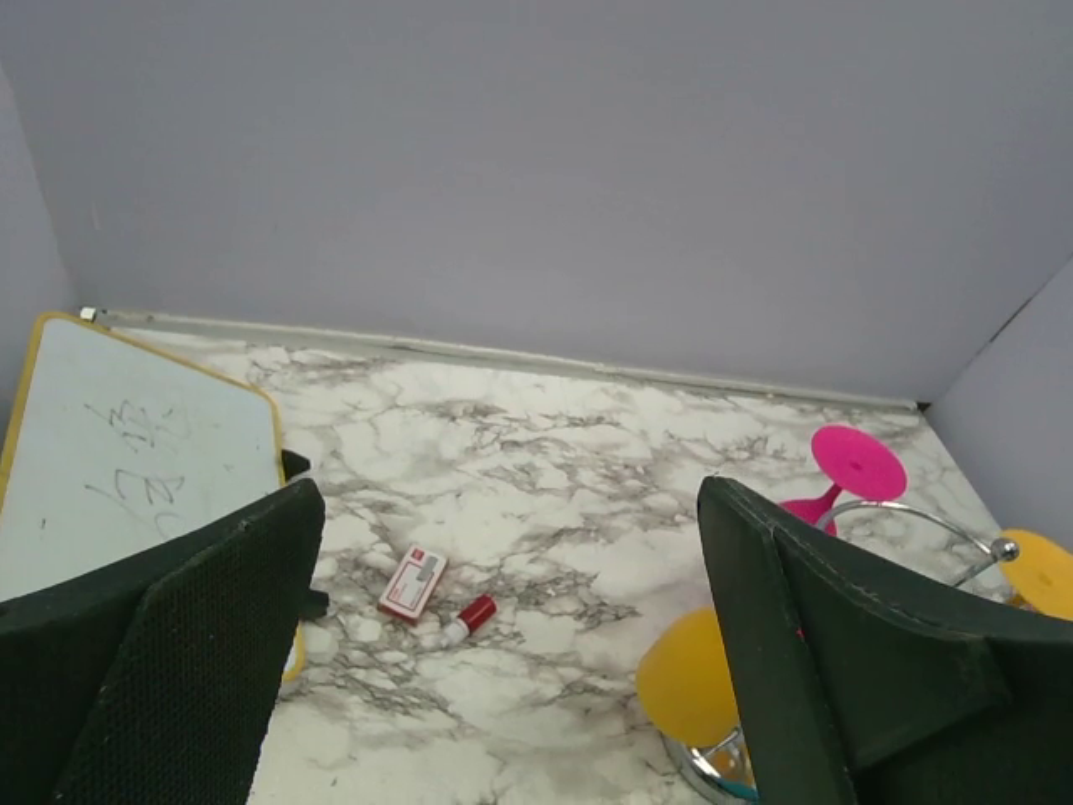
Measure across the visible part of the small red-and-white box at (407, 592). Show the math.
True span: about 6.2 cm
Endpoints: (396, 614), (429, 552)
Span in the image = sqrt((429 - 396)^2 + (614 - 552)^2) = 70 px
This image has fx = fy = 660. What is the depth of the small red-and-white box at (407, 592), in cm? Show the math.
Depth = focal length * true span / span in the image = 660 * 6.2 / 70 = 58.5 cm
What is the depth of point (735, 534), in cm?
12.5
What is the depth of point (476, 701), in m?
0.535
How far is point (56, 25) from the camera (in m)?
0.535
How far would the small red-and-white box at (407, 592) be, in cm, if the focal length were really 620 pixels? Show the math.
Depth = focal length * true span / span in the image = 620 * 6.2 / 70 = 54.9 cm
